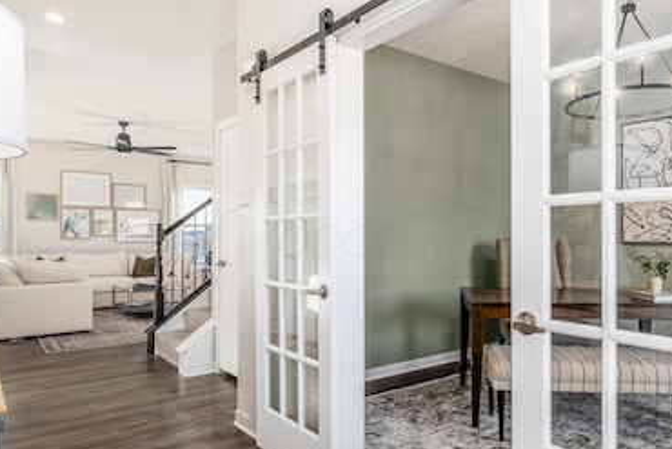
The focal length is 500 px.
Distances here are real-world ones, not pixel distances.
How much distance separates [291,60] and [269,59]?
256 millimetres

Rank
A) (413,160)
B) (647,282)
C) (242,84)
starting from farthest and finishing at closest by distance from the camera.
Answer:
(413,160), (242,84), (647,282)

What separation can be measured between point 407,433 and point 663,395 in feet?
6.63

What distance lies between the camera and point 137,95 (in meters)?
6.04

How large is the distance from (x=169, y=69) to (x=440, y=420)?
401 centimetres

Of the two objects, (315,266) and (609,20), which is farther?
(315,266)

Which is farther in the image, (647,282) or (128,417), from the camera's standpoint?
(128,417)

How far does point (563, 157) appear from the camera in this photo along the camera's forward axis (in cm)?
129

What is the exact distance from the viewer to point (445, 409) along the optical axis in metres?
3.24

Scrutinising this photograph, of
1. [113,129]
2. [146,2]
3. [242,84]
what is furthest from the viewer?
[113,129]

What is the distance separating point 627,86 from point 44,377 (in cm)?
469

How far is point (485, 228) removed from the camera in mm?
4582

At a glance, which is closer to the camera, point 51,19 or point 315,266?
point 315,266

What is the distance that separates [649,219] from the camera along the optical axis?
3.68ft

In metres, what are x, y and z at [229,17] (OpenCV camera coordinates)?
(-0.72, -1.45, 3.65)

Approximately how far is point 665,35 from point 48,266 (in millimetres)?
6483

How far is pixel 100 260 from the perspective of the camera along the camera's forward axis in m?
8.74

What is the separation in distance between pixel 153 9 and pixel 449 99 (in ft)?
7.87

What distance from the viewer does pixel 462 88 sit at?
446cm

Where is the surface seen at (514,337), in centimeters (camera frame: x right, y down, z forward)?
(53, 33, 139)

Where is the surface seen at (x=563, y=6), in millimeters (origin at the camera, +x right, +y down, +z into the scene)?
(624, -592, 1304)

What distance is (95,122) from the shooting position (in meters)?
7.39

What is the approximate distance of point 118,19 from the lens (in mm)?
3804
